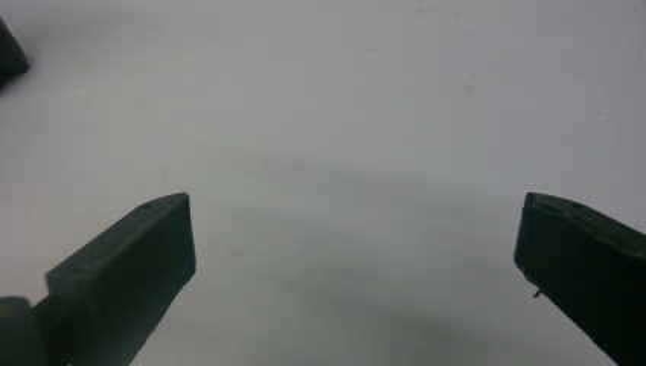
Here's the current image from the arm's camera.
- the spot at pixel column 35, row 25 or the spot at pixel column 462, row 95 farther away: spot at pixel column 35, row 25
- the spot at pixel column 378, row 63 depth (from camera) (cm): 20
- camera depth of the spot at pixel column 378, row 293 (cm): 13
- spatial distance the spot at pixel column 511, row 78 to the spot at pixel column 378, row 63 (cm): 7
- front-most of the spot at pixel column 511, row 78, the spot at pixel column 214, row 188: spot at pixel column 214, row 188
